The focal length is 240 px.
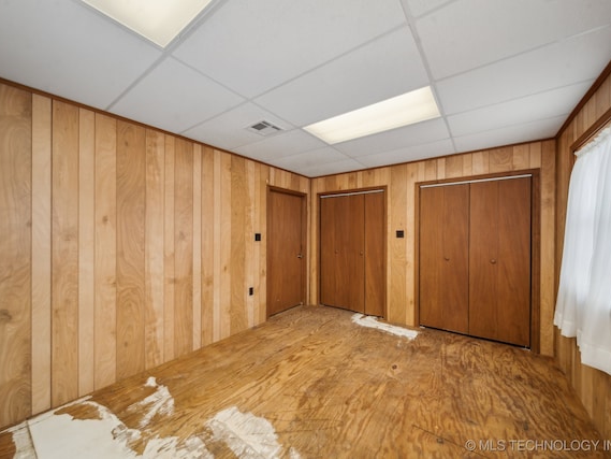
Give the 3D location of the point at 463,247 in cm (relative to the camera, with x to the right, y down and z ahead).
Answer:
(216, 25, 313)

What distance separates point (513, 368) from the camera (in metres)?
2.34

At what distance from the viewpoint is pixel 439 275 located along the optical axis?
10.8 ft

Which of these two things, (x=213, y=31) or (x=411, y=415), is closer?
(x=213, y=31)

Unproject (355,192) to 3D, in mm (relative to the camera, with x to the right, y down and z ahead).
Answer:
(905, -635, 4114)

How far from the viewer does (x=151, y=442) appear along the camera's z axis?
1619 mm

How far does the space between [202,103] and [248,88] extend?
48cm

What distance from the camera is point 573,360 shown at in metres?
1.98

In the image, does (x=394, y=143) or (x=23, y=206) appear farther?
(x=394, y=143)

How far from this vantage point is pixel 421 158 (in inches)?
132

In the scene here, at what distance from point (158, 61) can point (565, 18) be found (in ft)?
7.44

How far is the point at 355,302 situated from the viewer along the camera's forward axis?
4117mm

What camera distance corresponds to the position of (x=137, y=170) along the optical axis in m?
2.44

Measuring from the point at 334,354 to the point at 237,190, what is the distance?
2.42 meters

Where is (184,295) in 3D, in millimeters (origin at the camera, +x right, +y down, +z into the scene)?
(-1362, 747, 2789)

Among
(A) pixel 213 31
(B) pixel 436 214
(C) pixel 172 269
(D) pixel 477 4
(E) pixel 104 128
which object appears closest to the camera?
(D) pixel 477 4

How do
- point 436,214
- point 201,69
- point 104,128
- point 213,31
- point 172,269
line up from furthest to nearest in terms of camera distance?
1. point 436,214
2. point 172,269
3. point 104,128
4. point 201,69
5. point 213,31

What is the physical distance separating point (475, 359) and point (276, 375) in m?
2.15

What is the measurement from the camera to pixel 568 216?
2.01m

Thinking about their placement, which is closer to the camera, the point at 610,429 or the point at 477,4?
the point at 477,4

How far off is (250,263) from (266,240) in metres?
0.48

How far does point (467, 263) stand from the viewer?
310 cm

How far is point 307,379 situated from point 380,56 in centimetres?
264
